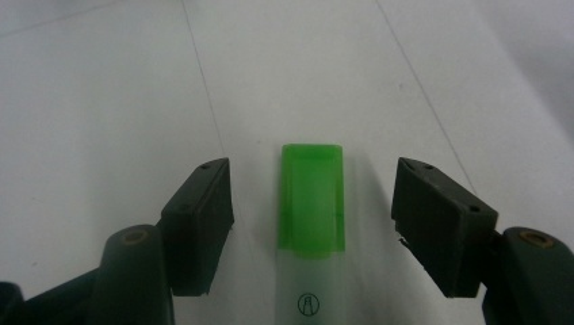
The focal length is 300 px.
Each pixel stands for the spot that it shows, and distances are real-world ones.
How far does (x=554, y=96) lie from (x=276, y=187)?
0.410 feet

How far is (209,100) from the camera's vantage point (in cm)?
13.3

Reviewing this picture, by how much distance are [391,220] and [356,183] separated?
0.020 metres

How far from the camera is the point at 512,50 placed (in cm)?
13.2

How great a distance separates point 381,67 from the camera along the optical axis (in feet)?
0.439

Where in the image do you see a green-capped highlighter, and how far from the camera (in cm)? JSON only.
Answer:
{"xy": [312, 224], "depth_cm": 10.1}

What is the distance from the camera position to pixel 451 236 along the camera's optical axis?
67 millimetres

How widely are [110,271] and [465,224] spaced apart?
0.239ft

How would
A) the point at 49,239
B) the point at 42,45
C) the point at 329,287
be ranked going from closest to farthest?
the point at 329,287, the point at 49,239, the point at 42,45

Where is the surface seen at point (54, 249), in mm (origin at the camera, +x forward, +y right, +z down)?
(118, -94, 36)

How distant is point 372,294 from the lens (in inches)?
4.30

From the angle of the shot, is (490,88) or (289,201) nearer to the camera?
(289,201)

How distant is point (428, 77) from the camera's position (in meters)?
0.131

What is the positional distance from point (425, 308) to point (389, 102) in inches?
3.27

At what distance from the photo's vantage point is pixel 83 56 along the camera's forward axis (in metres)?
0.141

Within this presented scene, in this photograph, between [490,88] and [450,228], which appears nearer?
[450,228]

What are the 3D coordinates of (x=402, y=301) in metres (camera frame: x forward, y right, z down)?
(0.108, 0.043, 0.052)

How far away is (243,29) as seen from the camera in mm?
142
